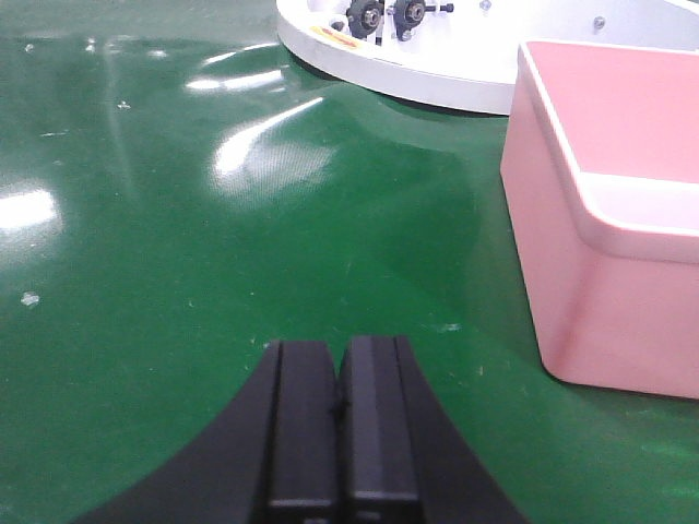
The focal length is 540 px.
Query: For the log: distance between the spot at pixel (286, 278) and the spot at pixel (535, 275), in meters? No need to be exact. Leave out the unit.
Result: 0.15
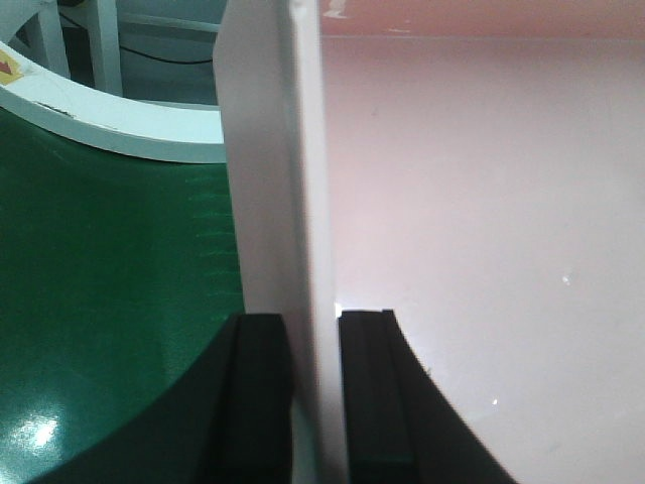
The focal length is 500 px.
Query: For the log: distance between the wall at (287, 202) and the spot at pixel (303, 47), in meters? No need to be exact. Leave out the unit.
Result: 0.03
